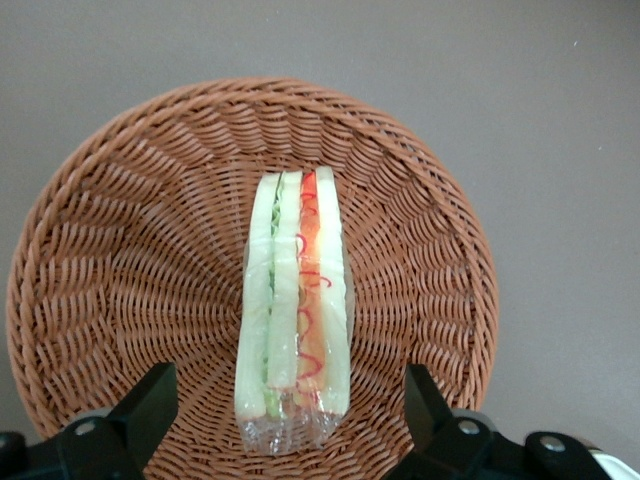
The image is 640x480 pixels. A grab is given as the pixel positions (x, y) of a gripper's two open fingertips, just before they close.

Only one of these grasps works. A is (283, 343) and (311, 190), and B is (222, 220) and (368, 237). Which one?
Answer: B

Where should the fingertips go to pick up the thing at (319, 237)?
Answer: [[218, 296], [375, 299]]

